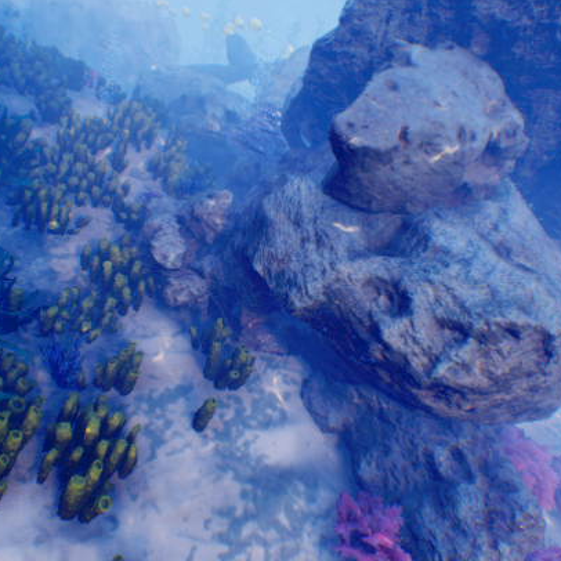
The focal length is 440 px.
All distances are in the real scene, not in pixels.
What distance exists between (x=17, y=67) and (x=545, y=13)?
9714 mm

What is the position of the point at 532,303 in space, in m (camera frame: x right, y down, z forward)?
(2.88, 0.25, 5.36)

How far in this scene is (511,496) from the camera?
18.3 feet

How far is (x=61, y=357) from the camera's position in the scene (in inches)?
228

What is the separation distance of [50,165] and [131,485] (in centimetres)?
569

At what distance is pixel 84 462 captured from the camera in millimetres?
4639

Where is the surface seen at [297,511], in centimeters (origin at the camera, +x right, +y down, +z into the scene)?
(19, 279, 551)

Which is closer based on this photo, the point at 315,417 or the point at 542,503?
the point at 315,417

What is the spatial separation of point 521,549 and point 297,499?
98.7 inches

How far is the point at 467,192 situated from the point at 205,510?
232 inches

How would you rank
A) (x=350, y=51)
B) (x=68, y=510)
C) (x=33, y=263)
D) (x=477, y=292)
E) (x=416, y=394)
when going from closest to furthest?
(x=68, y=510) → (x=477, y=292) → (x=416, y=394) → (x=33, y=263) → (x=350, y=51)

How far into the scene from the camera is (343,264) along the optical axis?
5.51m

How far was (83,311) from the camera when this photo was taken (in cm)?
624

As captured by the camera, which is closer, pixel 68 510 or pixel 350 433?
pixel 68 510

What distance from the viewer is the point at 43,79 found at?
891 cm

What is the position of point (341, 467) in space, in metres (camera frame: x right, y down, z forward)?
(0.82, 2.58, 6.33)

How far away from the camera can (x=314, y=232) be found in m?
5.81

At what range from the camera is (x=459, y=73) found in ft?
21.4

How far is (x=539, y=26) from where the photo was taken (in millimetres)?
6467

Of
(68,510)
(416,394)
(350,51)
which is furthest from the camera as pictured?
(350,51)

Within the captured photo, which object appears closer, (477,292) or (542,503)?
(477,292)

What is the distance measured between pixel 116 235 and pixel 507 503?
687cm

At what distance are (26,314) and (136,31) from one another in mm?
18994
